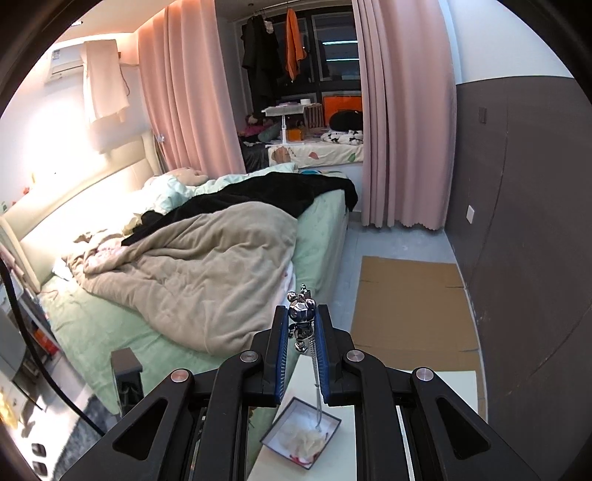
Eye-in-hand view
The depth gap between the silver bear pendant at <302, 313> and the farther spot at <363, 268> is 1.289 m.
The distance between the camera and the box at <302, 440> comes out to 0.320 m.
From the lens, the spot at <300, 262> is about 0.821 m away.
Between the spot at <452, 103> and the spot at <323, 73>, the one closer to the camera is the spot at <452, 103>.
